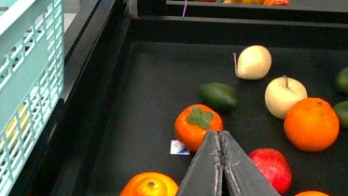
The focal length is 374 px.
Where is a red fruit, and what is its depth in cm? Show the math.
Pixel: (270, 168)
Edge pixels: (261, 149), (289, 186)
Size in the image = √((289 − 261)² + (186 − 149)²) = 46 px
Actual size ≈ 7.1 cm
Depth = focal length × actual size / size in the image = 374 × 7.1 / 46 = 57.7 cm
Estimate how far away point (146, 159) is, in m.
0.66
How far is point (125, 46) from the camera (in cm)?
92.1
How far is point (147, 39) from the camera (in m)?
1.02
